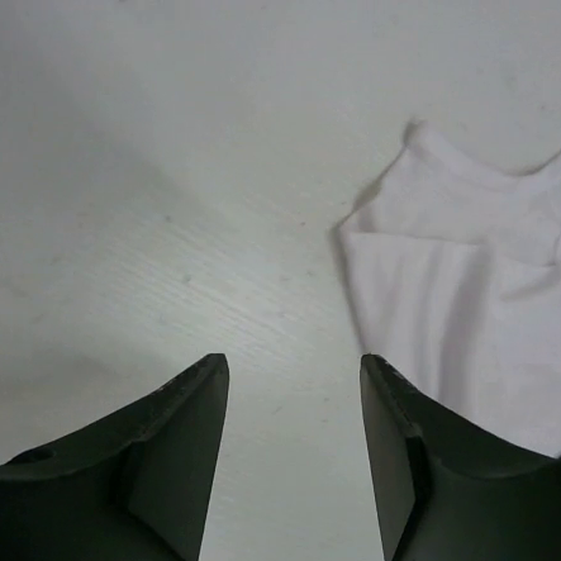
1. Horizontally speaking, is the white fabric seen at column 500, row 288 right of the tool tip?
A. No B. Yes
B
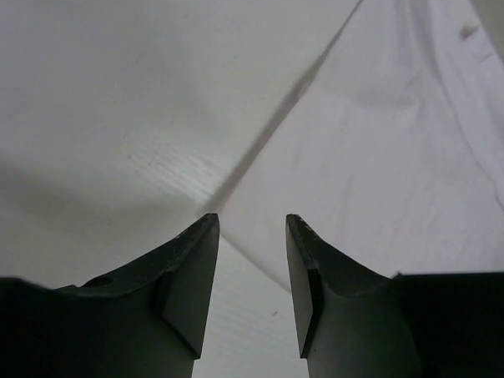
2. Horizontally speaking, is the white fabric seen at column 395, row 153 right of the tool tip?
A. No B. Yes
B
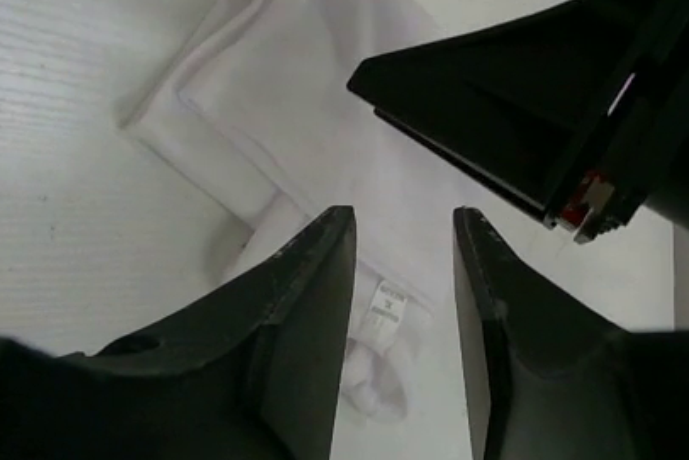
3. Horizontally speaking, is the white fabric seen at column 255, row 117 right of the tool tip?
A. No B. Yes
A
